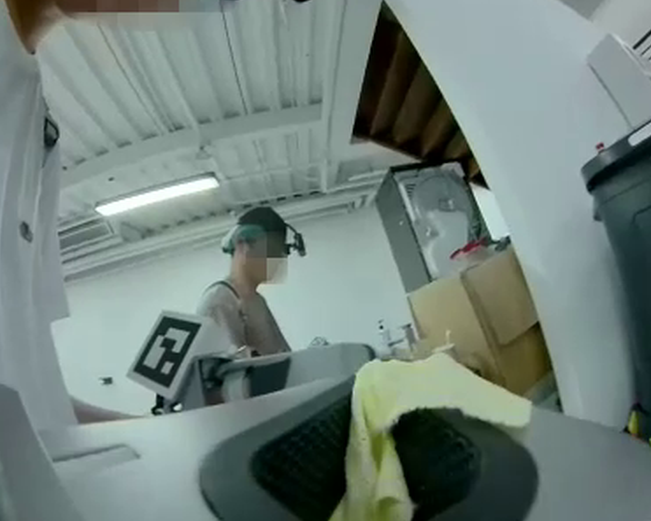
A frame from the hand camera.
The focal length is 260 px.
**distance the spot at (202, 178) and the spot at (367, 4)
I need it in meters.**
Approx. 1.80 m.

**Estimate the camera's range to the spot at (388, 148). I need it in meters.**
Approx. 2.29 m.

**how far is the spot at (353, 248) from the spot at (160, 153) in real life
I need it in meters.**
Approx. 2.36 m.

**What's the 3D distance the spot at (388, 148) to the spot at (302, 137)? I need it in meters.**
Approx. 0.82 m.

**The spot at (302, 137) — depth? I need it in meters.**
Approx. 2.39 m.

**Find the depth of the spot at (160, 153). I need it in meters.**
Approx. 1.96 m.

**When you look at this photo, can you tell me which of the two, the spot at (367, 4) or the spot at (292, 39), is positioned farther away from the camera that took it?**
The spot at (292, 39).

